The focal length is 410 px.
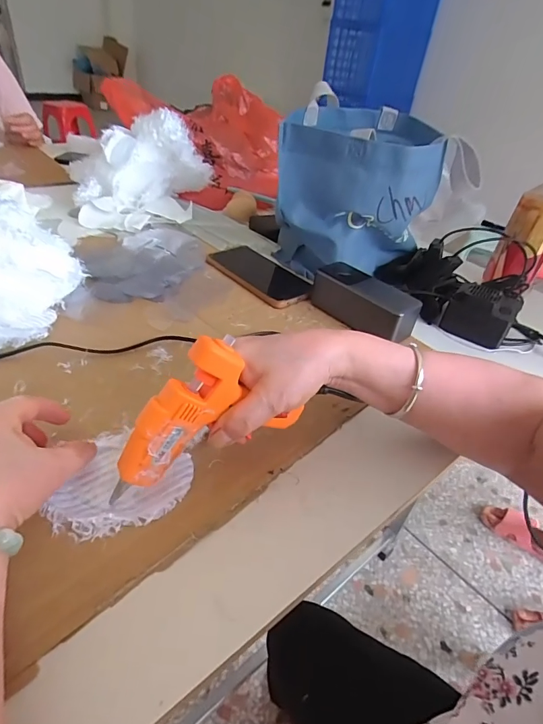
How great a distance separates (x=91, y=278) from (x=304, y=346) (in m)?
0.35

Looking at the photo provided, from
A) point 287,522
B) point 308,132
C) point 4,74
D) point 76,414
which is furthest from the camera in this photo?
point 4,74

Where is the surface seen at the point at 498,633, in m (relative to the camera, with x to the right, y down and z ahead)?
(0.559, 0.669, 1.012)

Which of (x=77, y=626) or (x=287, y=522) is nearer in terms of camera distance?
(x=77, y=626)

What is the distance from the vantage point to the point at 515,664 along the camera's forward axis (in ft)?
0.73

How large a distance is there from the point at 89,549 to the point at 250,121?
1.03 meters

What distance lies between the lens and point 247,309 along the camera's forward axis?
0.52 m

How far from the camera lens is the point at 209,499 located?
305mm

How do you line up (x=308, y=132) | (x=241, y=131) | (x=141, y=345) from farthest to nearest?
1. (x=241, y=131)
2. (x=308, y=132)
3. (x=141, y=345)

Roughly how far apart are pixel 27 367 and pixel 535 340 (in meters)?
0.58

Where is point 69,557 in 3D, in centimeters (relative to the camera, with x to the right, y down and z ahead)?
(-12.7, 12.3, 25.7)

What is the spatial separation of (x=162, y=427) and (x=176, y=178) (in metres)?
0.64

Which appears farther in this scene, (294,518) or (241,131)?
(241,131)

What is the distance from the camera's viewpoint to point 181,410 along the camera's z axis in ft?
0.87

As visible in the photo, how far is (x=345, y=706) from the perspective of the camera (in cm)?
46.7

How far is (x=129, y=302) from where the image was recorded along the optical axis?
0.49m

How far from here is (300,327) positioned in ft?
1.66

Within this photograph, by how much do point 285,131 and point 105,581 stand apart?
50.6 cm

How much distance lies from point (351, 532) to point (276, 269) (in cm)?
41.0

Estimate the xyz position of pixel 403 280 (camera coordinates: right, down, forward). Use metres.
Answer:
(0.197, -0.121, 0.611)

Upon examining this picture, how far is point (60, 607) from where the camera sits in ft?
0.78

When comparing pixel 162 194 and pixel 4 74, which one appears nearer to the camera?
pixel 162 194

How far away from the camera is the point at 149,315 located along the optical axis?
481mm
